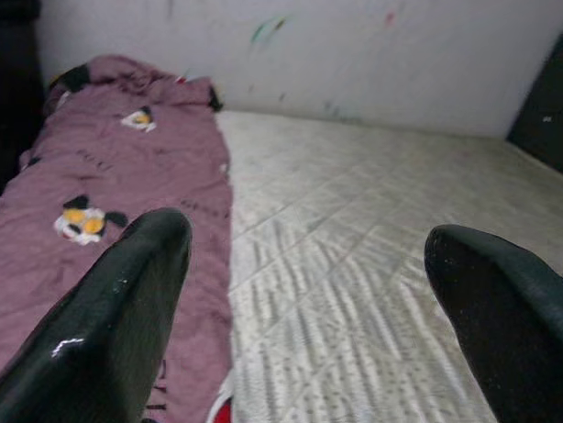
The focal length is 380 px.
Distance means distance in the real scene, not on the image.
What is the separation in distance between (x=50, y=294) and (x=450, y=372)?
59.1cm

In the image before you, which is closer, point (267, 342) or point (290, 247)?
point (267, 342)

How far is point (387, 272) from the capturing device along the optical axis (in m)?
0.725

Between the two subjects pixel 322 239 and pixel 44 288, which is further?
pixel 322 239

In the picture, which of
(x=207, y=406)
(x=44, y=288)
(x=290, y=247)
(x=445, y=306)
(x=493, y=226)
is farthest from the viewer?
(x=493, y=226)

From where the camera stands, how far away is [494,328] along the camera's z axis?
0.239 ft

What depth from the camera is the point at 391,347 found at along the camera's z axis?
57.1cm

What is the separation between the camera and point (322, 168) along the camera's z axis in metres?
1.074

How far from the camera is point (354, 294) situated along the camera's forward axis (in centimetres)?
65.5

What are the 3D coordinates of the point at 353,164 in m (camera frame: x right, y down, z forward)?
(0.220, -0.142, 1.133)

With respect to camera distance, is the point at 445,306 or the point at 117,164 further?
the point at 117,164

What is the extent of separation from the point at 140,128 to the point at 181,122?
0.125 metres

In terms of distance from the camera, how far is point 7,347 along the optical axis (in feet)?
1.467

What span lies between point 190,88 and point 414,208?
789 millimetres

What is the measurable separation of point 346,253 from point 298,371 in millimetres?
295

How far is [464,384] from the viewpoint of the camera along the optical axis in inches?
21.02

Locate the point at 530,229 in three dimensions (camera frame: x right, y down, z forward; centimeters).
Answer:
(66.8, 4.9, 98.3)

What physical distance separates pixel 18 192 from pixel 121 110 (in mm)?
406

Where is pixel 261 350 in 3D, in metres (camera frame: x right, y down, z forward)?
(-0.028, 0.199, 0.529)

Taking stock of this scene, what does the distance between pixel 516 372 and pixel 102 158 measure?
0.920 meters

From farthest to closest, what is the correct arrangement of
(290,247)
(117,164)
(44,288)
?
(117,164), (290,247), (44,288)

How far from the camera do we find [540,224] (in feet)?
3.356

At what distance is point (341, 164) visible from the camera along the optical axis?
1116 mm
